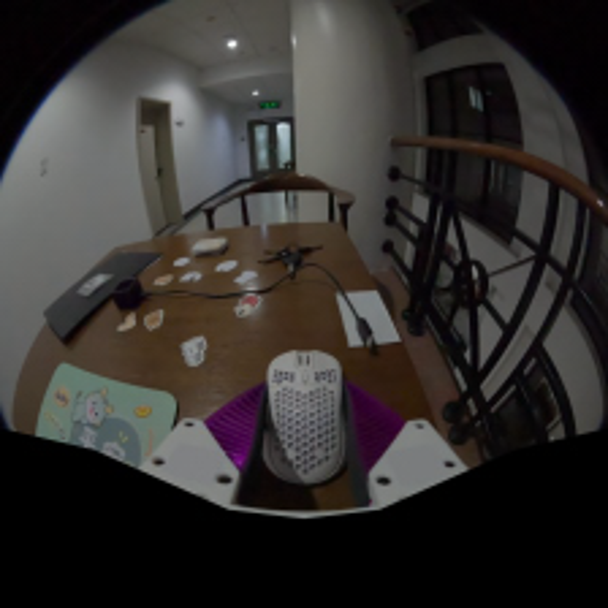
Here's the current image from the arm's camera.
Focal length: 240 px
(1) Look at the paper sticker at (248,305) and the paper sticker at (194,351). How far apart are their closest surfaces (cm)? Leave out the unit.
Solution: 5.4
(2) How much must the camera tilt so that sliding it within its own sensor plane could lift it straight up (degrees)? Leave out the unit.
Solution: 37
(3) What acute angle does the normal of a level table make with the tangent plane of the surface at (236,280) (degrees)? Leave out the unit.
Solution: 90
